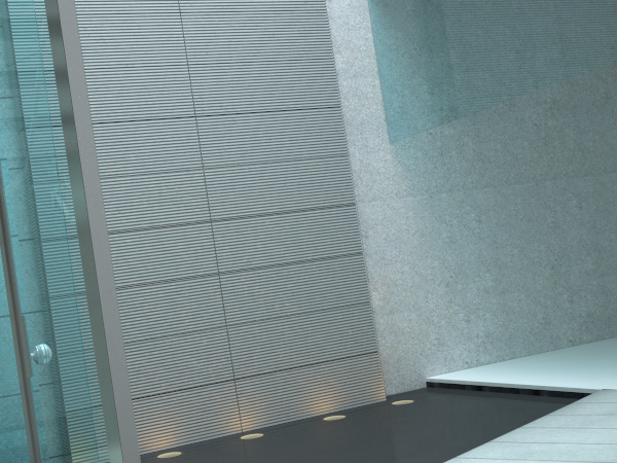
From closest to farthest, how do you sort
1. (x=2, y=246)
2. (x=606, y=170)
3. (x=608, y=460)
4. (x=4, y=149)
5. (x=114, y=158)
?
(x=4, y=149), (x=2, y=246), (x=608, y=460), (x=114, y=158), (x=606, y=170)

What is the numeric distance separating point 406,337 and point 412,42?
190 centimetres

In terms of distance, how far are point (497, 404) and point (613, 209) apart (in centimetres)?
258

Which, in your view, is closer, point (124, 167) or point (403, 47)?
point (124, 167)

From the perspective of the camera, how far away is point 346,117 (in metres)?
6.02

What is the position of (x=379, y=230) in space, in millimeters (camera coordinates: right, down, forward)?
(465, -3, 6048)

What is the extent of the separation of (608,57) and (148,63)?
246cm

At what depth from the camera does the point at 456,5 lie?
541 cm

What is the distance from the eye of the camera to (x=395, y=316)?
6034 millimetres

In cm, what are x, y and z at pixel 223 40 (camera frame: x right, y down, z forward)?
(-51, -114, 546)

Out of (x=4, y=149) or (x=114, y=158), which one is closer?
(x=4, y=149)

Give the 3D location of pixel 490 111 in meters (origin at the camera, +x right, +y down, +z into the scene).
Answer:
(1.27, -0.84, 6.58)

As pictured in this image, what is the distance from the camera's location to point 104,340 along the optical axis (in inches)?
55.4

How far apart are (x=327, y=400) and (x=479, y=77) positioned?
82.4 inches

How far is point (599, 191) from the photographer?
22.9 ft

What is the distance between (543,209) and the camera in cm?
671

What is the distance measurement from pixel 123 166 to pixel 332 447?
194 centimetres

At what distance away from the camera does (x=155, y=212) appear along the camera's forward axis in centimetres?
515

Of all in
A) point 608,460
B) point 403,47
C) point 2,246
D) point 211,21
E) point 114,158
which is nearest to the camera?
point 2,246

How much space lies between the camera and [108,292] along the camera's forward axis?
1.41 m

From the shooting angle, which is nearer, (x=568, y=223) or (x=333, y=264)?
(x=333, y=264)

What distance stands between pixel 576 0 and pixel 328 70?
167 centimetres

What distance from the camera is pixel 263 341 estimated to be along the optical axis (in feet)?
17.6
